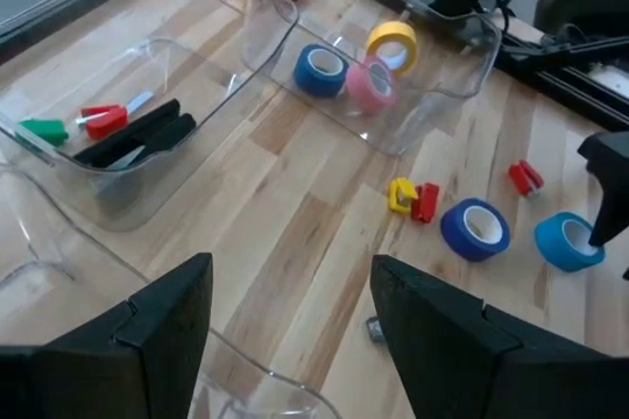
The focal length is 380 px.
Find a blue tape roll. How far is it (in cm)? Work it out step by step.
Location: (564, 231)
Opposite edges: (553, 215), (581, 267)
Size in pixels = √((581 - 553)² + (267 - 215)²) = 59 px
Actual size ≈ 6.2 cm
Distance from the camera = focal length · actual size / size in pixels = 380 · 6.2 / 59 = 39.9 cm
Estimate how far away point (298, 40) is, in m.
0.497
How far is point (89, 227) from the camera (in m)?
0.313
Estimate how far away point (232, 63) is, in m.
0.450
